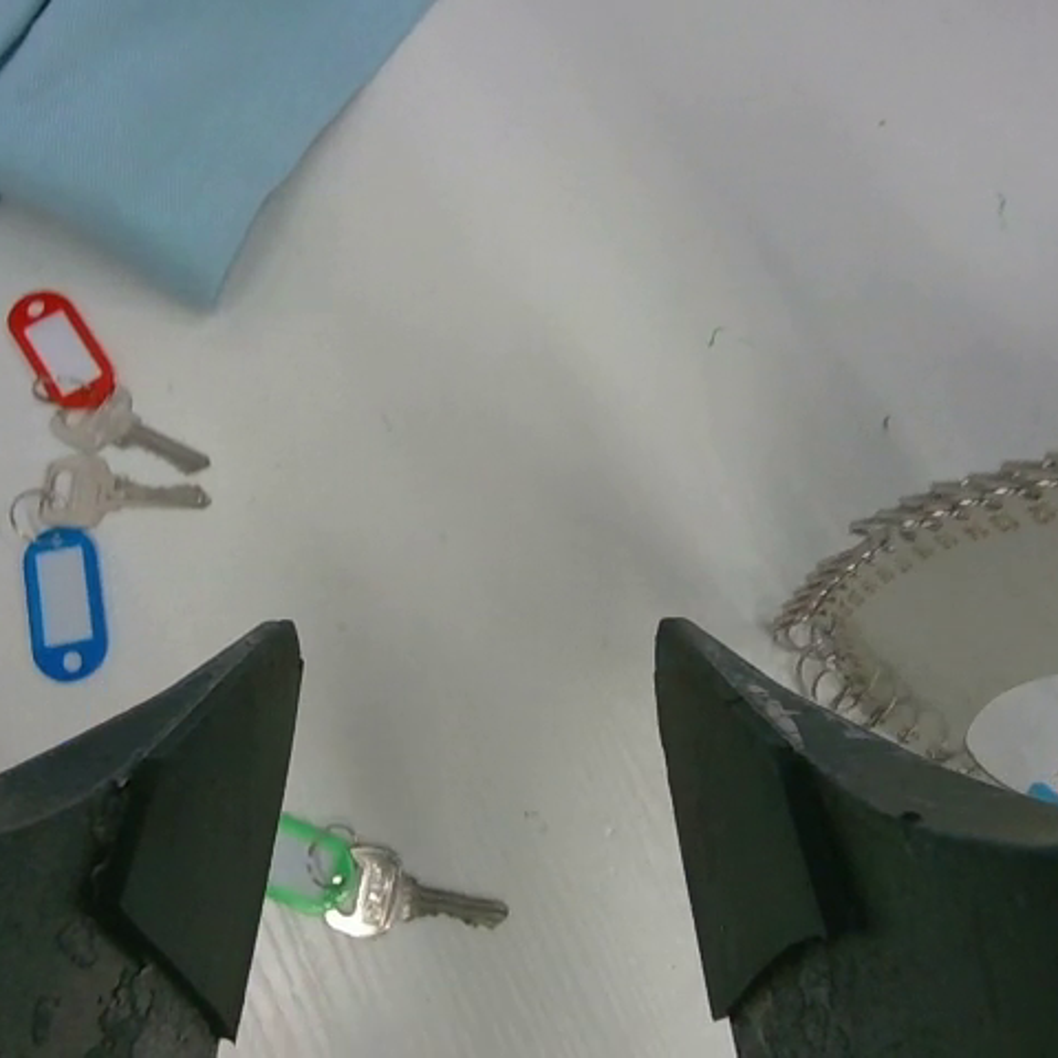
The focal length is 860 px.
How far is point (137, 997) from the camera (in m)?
0.079
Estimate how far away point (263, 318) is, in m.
0.296
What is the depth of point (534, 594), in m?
0.278
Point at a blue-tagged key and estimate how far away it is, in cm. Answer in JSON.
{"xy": [60, 560], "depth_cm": 26.6}
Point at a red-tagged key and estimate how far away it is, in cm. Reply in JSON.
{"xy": [65, 353], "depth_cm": 28.5}
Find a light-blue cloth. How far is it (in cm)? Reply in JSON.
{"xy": [144, 120], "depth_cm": 27.2}
